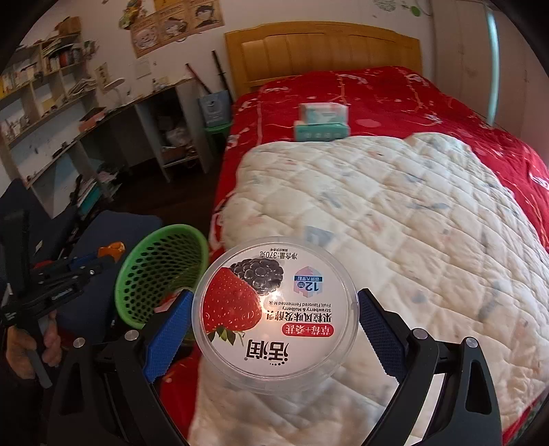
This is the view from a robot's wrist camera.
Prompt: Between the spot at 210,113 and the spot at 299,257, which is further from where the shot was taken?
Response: The spot at 210,113 is the more distant one.

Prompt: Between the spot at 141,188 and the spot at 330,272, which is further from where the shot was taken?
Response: The spot at 141,188 is the more distant one.

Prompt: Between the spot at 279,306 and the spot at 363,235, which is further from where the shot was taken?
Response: The spot at 363,235 is the more distant one.

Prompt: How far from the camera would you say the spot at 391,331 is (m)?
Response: The camera is 0.071 meters from the spot at 391,331.

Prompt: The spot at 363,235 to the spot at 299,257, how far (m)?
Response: Somewhere around 0.202 meters.

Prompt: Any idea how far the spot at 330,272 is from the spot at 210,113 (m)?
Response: Close to 1.762 meters.

